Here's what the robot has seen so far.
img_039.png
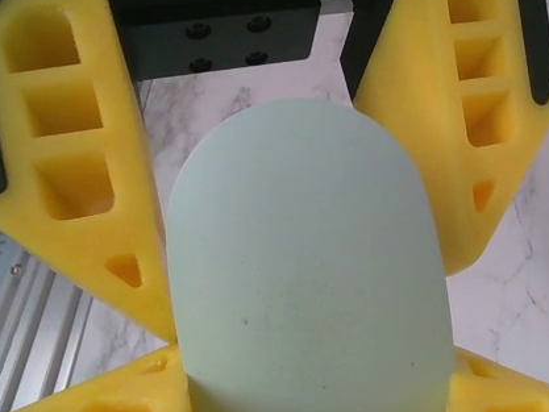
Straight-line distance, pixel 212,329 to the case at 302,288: 1.4 centimeters.
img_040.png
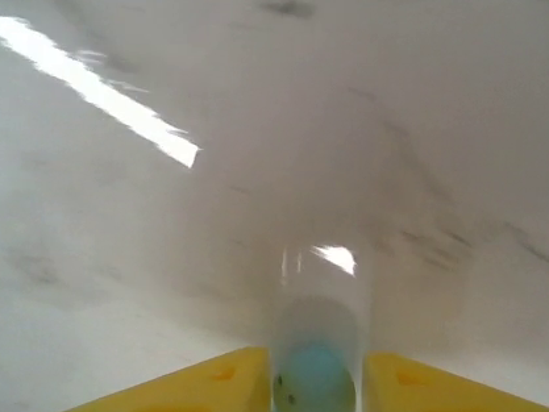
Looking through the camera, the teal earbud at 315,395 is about 9.4 centimeters away.
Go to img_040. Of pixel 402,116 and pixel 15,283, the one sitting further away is pixel 15,283.
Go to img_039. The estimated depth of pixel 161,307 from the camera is 8.8 centimeters.
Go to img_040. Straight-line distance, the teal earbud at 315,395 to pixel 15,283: 6.0 centimeters.
